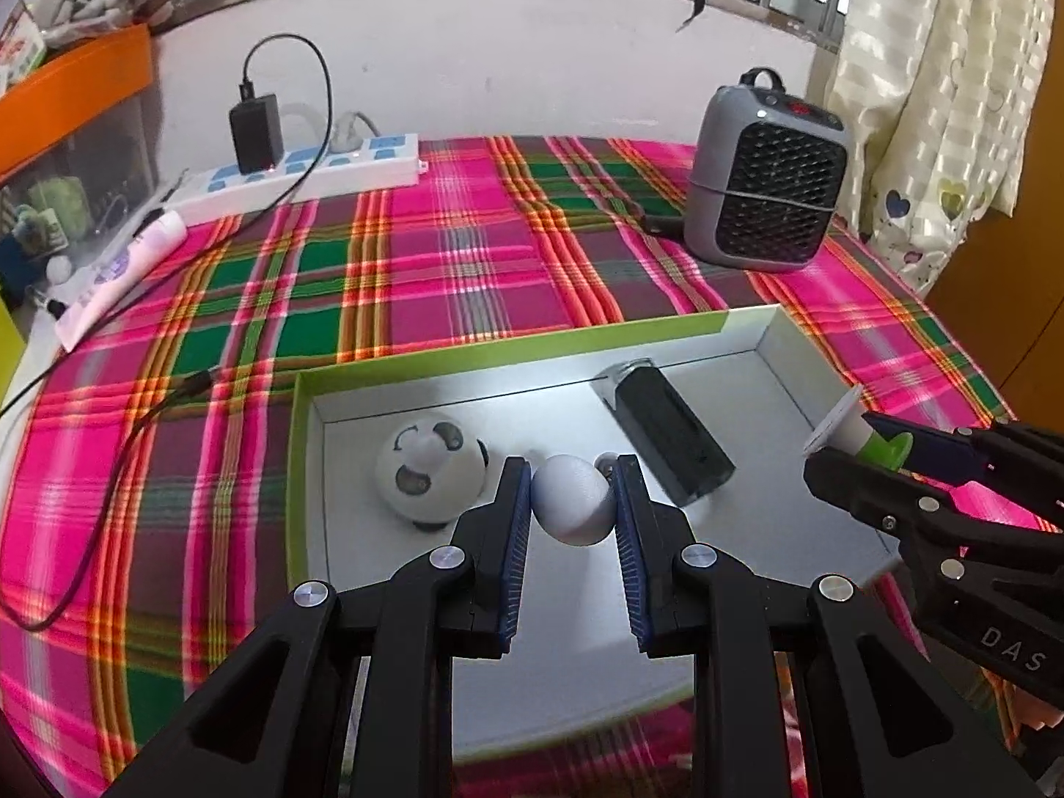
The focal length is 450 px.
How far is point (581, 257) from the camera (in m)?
0.301
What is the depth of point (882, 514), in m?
0.104
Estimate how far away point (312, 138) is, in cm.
42.7
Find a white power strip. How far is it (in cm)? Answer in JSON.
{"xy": [384, 162], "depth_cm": 33.2}
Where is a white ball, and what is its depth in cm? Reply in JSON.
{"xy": [571, 493], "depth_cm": 10.4}
